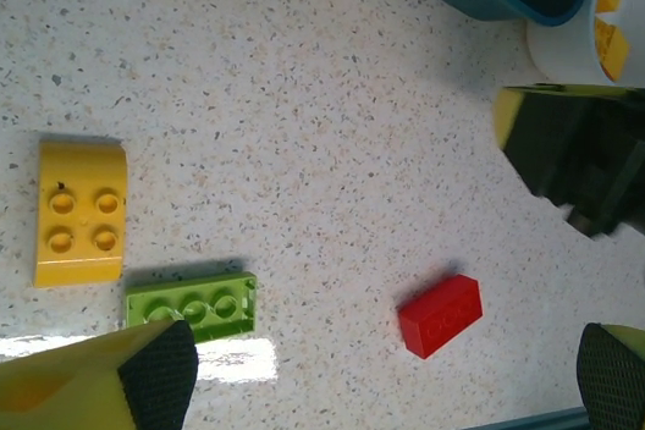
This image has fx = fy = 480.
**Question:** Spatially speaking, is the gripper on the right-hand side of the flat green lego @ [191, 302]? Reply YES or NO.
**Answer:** YES

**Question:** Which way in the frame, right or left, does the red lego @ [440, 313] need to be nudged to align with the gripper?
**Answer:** left

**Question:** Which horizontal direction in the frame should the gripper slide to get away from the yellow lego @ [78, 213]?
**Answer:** right

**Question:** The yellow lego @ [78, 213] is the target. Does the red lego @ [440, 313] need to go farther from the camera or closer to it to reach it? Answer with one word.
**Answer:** closer

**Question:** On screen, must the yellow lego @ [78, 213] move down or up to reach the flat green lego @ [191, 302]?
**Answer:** down

